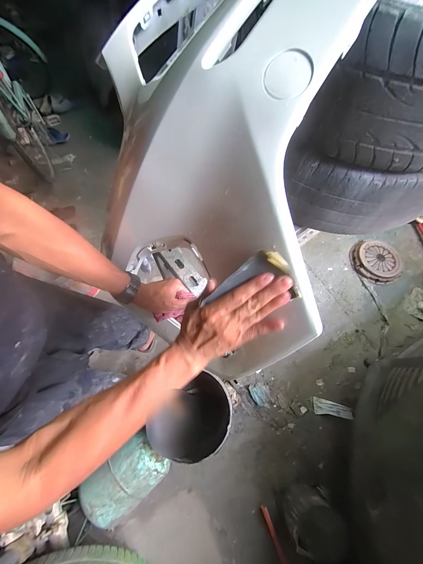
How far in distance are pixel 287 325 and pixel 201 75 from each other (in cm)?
32.4

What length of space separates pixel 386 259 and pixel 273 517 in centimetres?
145.0

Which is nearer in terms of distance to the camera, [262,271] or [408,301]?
[262,271]

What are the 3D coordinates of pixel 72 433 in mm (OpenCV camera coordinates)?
(-162, 176, 268)

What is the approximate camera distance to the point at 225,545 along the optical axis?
895 millimetres

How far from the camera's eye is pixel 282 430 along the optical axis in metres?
1.056

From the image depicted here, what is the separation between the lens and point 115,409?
0.283 meters

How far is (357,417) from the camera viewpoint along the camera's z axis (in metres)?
0.878

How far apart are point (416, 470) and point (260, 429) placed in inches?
23.22

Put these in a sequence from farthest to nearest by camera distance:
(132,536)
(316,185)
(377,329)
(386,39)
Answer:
(377,329)
(132,536)
(316,185)
(386,39)

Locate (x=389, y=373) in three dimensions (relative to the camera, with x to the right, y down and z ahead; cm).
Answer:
(70.4, 36.2, 91.0)

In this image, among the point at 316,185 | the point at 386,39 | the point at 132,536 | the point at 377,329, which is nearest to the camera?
the point at 386,39

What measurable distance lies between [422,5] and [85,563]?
132.7cm

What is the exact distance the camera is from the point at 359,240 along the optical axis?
145.5 cm

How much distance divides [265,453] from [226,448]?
0.563 feet

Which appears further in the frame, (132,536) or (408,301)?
(408,301)

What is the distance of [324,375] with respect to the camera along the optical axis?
1.145m

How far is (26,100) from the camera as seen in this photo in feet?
5.606

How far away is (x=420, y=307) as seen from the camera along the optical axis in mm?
1260

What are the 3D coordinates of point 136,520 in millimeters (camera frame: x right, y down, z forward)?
(-315, 1000, 962)

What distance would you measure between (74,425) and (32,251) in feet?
0.788

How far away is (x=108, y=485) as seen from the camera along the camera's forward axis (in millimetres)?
807
